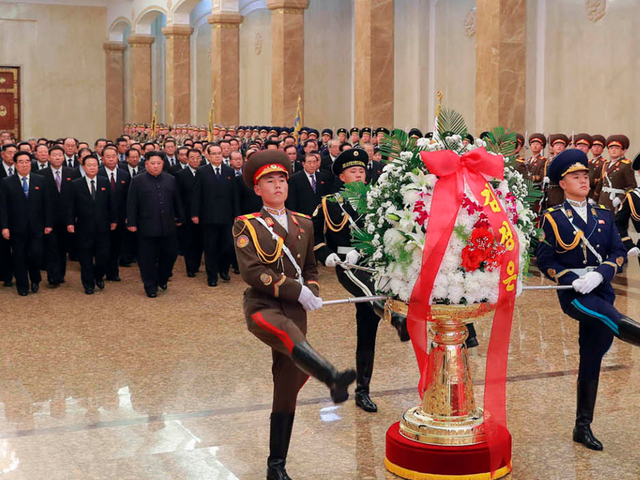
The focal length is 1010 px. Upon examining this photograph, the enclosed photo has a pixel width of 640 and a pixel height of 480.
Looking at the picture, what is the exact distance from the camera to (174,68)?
89.8ft

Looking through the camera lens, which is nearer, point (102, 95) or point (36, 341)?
point (36, 341)

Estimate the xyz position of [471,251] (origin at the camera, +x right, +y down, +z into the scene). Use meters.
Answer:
(0.76, 0.06, 5.02)

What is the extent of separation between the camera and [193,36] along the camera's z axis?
32.5m

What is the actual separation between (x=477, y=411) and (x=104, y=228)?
722 cm

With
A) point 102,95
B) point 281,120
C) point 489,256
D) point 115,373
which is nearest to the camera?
point 489,256

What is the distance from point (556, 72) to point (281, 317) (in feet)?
54.5

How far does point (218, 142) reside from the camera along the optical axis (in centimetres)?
1475

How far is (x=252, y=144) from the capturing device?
56.2ft

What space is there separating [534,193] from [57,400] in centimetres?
352

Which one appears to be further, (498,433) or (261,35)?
(261,35)

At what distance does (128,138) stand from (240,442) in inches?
514

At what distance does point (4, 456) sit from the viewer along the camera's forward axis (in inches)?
227

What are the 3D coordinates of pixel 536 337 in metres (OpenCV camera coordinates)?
(1.89, 0.86, 8.77)

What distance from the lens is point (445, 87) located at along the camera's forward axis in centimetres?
2384

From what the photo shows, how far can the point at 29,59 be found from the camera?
33555mm

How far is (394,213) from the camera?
203 inches

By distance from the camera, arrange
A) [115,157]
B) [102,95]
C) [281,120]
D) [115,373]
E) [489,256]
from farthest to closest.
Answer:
[102,95], [281,120], [115,157], [115,373], [489,256]

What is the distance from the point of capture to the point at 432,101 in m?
24.1

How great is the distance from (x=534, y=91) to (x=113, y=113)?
17395 mm

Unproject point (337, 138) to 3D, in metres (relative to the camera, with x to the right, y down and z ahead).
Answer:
(0.31, -1.72, 17.30)

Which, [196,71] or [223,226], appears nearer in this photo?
[223,226]

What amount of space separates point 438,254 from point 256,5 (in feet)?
79.4
